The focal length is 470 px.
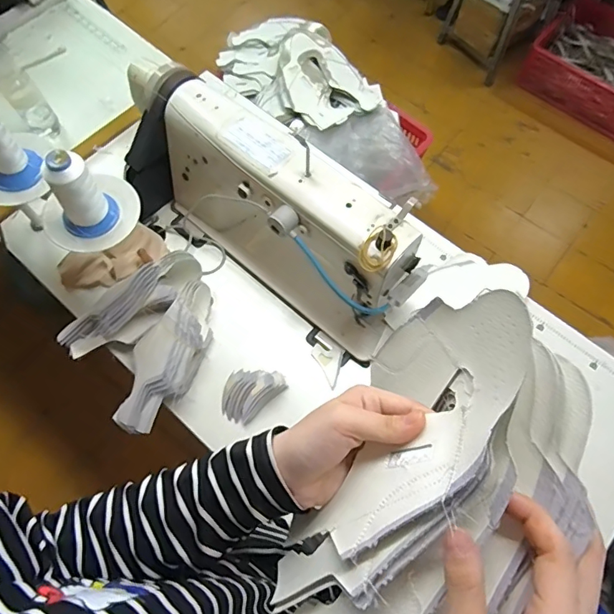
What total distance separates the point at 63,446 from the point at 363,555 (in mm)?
1628

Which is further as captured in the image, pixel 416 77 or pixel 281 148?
pixel 416 77

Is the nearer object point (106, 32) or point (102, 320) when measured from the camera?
point (102, 320)

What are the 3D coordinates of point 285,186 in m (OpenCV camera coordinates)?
(-0.029, -0.162, 0.633)

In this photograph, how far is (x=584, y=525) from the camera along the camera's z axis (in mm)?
245

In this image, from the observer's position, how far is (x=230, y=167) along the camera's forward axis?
721mm

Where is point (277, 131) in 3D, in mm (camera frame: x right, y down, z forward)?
(-42, -252, 678)

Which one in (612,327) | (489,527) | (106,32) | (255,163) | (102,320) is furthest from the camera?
(612,327)

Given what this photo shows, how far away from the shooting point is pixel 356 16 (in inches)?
76.16

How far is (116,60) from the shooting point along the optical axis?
95.0 centimetres

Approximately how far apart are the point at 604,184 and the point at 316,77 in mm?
1233

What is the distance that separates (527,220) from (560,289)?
0.881 feet

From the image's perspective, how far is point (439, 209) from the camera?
1.711 metres

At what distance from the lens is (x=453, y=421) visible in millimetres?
291

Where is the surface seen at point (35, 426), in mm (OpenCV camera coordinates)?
(-919, 405, 1607)

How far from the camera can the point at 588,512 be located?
0.807 ft

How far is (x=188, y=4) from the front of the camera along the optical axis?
1.898 m

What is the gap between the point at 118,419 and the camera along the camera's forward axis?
2.284ft

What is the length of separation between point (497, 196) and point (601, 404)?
3.665ft

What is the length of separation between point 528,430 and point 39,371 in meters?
1.672

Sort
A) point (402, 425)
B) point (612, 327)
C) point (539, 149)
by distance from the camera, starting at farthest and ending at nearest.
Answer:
point (539, 149) → point (612, 327) → point (402, 425)

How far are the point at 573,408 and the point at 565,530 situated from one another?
0.213ft

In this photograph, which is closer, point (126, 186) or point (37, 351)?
point (126, 186)
